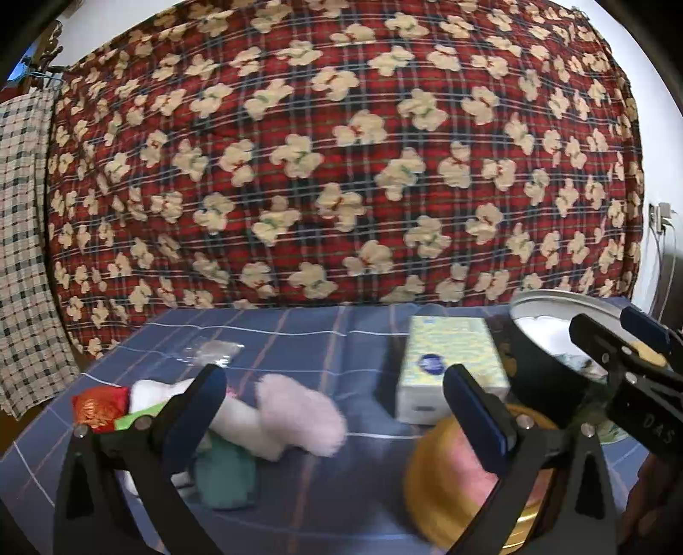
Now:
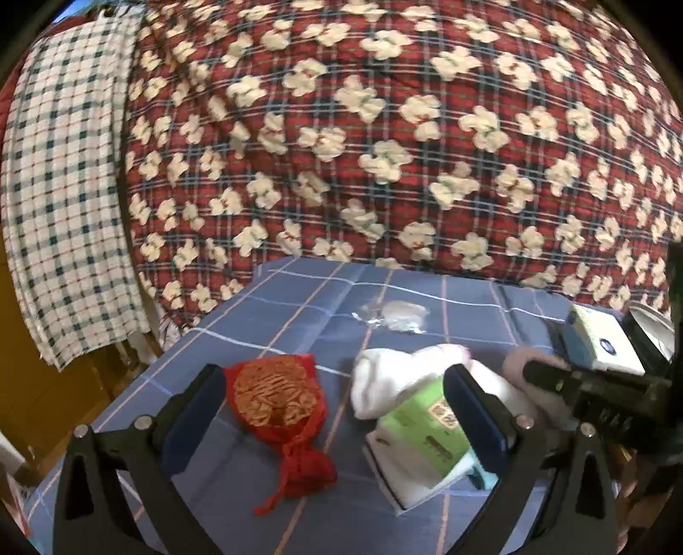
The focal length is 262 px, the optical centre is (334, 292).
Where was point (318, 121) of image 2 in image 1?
[163, 187]
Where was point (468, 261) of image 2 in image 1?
[311, 291]
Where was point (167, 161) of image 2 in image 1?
[76, 232]
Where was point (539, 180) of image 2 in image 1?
[368, 190]
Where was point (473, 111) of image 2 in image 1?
[285, 142]
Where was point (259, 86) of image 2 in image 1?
[126, 162]
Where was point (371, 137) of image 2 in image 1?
[200, 194]
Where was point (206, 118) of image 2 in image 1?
[98, 192]
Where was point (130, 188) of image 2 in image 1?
[54, 256]
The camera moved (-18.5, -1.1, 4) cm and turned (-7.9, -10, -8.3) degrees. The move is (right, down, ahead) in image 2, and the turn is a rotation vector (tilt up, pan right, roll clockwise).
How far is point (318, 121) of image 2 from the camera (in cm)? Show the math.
Match in image 1: (163, 187)
Lens distortion: too large to triangulate
Depth by eye ≈ 34.5 cm
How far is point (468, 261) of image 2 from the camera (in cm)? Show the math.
Match in image 1: (311, 291)
Lens distortion: too large to triangulate
Depth by eye ≈ 39.9 cm
